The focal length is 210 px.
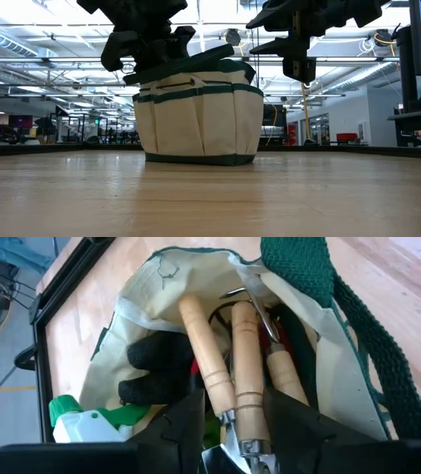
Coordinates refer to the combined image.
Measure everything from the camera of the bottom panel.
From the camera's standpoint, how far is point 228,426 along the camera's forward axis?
117 millimetres

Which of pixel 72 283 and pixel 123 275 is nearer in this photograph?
pixel 123 275

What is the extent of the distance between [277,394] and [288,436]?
21 millimetres

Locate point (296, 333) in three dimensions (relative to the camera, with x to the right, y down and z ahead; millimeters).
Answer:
(54, -15, 136)

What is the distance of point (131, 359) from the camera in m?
0.149

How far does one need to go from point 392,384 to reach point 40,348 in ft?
2.036

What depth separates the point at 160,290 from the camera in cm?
14.3

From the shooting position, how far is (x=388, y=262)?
0.615 feet

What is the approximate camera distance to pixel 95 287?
445 mm

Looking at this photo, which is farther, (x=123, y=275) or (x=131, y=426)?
(x=123, y=275)

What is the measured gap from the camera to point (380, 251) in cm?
19.2

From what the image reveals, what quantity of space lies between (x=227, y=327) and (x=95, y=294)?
1.304 feet

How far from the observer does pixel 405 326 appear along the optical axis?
0.172 meters

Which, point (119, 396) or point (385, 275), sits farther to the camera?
point (385, 275)

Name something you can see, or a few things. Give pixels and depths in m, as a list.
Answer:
- green spray bottle (86, 418): 0.117 m
- wooden handles (224, 369): 0.126 m
- black glove (158, 369): 0.158 m

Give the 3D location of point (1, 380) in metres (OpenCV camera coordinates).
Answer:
(-2.882, 0.307, 2.881)

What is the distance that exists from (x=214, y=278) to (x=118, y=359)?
85 millimetres

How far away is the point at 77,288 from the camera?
19.10 inches
